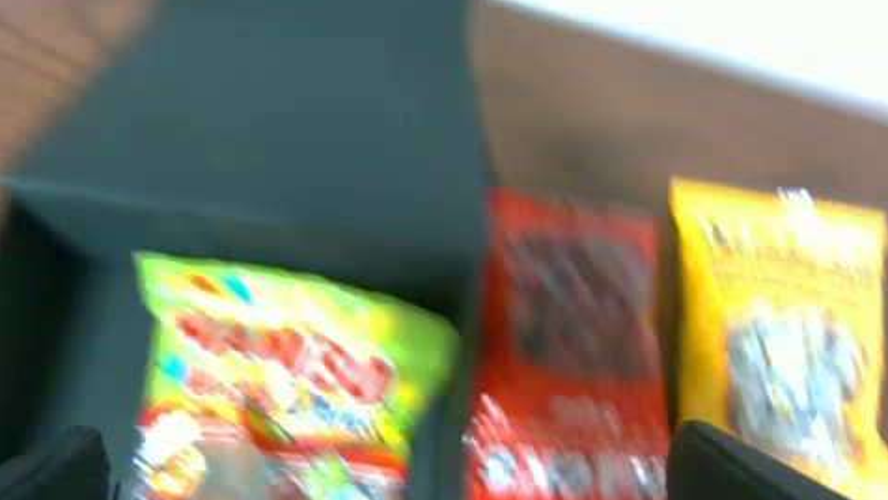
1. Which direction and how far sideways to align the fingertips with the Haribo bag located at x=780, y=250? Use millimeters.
Approximately 213 millimeters right.
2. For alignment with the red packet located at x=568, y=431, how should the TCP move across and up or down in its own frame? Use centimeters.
The sideways and vertical offset from the gripper's axis to the red packet located at x=568, y=431 is 8.5 centimeters right and 11.7 centimeters down.
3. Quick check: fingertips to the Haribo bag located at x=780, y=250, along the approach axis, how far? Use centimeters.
Roughly 22.1 centimeters ahead of the tips.
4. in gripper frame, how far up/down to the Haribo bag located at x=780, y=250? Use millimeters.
For the arm to point straight at the Haribo bag located at x=780, y=250, its up/down shift in the gripper's own frame is 62 millimeters down.
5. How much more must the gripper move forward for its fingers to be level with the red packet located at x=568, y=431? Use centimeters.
Approximately 14.4 centimeters.
